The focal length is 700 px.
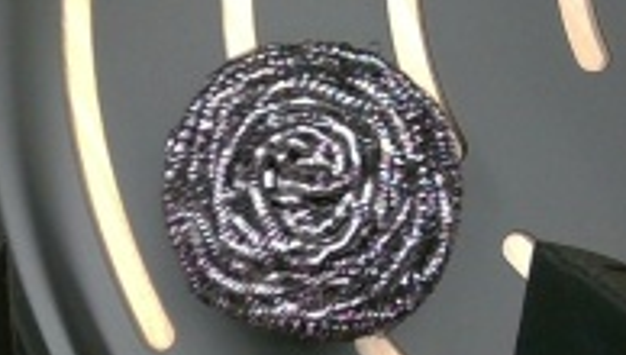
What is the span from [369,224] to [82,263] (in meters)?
0.072

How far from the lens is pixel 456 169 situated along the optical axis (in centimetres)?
14.0

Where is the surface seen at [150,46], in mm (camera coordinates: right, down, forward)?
(-41, -33, 173)

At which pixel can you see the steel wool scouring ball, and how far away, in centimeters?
(314, 188), 13.1 centimeters

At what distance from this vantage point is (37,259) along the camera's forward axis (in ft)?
0.523

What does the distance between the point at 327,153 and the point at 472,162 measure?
55 mm

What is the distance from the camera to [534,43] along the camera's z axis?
7.20 inches

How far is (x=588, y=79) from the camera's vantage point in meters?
0.183

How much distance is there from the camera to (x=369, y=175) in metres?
0.133

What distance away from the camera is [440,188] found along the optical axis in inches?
5.36

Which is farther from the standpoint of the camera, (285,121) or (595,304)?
(285,121)

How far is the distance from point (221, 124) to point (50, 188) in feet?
0.184

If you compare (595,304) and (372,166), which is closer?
(595,304)

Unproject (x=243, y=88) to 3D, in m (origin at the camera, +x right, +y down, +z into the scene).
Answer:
(-0.014, -0.017, 0.137)

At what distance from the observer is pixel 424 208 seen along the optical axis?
0.442 feet

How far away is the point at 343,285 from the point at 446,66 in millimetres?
73

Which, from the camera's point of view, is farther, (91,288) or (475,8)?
(475,8)

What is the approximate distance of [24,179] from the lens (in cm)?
16.3
